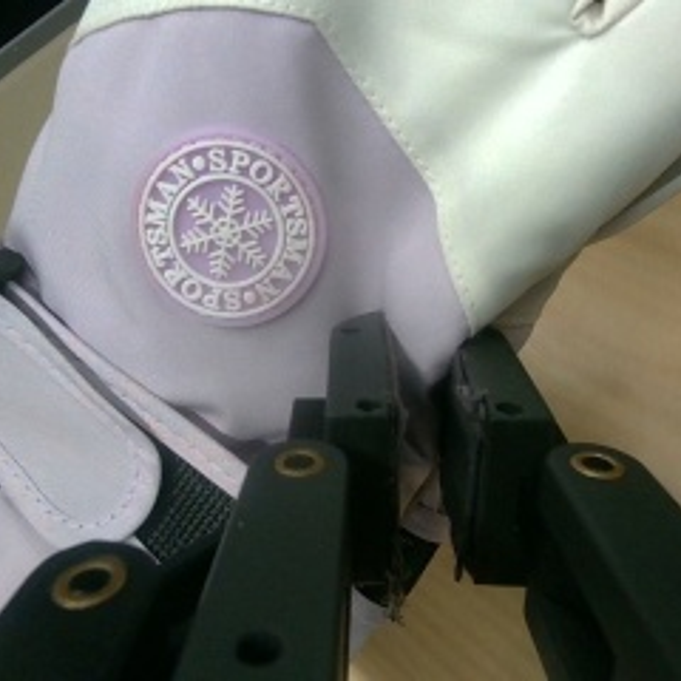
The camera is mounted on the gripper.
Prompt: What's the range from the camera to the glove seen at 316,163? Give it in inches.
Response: 3.6 inches

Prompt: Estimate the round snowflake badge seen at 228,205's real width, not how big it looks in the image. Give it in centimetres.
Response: 2.8 centimetres

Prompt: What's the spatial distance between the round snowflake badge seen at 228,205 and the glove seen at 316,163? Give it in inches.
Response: 0.6 inches

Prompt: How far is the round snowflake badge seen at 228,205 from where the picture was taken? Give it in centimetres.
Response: 9.2 centimetres

